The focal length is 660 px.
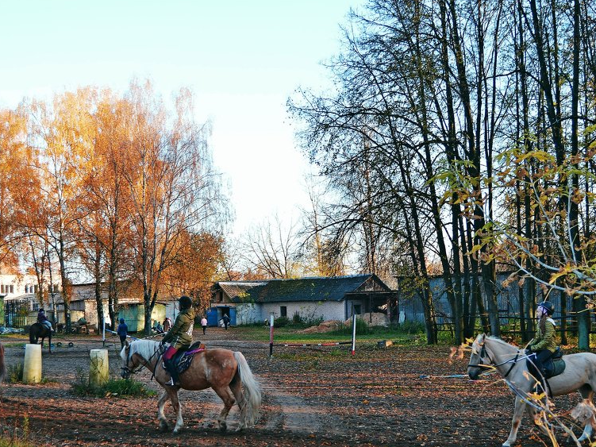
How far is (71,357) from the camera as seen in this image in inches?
989

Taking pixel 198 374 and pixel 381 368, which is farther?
pixel 381 368

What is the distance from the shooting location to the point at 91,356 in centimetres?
1472

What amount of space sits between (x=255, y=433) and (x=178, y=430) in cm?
122

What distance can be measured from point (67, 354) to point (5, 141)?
19795mm

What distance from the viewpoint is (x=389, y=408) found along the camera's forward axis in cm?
1272

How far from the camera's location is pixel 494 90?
25681mm

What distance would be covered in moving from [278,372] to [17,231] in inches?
1022

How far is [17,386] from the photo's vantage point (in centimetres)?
1538

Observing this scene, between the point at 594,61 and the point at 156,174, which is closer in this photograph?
the point at 594,61

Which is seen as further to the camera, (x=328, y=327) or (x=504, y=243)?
(x=328, y=327)

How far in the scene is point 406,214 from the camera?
82.2 ft

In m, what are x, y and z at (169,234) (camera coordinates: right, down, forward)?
(-7.30, 0.63, 37.12)

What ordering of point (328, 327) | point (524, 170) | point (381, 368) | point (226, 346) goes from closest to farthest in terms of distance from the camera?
point (524, 170)
point (381, 368)
point (226, 346)
point (328, 327)

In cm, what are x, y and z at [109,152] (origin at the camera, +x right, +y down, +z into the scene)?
(-1062, -398, 3687)

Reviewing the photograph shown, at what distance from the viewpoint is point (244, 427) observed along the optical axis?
10245mm

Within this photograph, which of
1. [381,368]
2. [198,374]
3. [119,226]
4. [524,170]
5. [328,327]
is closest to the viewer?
[524,170]

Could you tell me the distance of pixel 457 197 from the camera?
5.74 m

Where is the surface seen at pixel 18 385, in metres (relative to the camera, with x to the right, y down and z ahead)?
(-6.76, 3.92, 15.52)

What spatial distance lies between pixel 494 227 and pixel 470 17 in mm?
22482

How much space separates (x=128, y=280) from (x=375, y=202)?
20.4 m

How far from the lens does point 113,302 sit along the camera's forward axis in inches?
1651

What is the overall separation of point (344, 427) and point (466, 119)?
1877cm
